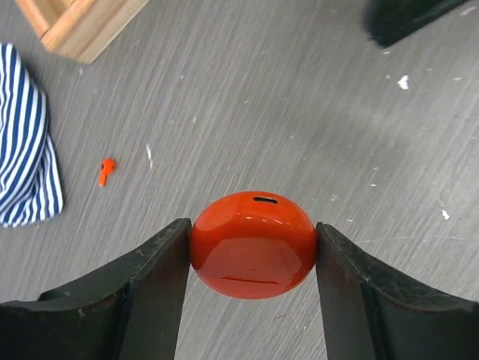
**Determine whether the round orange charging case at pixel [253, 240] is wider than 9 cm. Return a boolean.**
False

